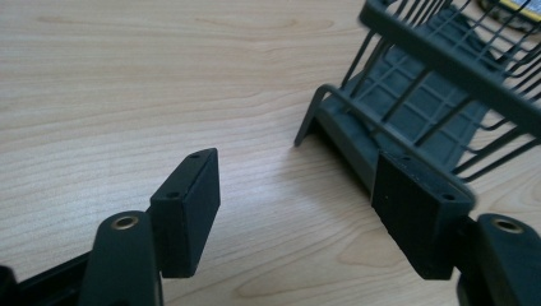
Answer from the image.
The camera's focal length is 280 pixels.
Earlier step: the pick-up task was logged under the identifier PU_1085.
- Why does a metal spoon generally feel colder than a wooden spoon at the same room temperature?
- Metal conducts heat away from the skin more quickly than wood does.
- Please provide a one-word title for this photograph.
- Workspace
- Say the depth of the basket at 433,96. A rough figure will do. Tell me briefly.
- From the lens, the basket at 433,96 is about 22cm away.
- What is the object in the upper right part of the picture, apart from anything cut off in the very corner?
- A dark wire rack or basket
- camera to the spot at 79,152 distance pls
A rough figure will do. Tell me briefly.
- The distance between the lens and the spot at 79,152 is 16cm.
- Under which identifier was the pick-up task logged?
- PU_1085
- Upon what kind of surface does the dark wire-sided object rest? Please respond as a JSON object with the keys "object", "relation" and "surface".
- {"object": "dark wire-sided object", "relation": "on", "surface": "light wood-grain surface"}
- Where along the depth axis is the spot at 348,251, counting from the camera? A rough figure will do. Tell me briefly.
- Relative to the camera, the spot at 348,251 sits at a depth of 16cm.
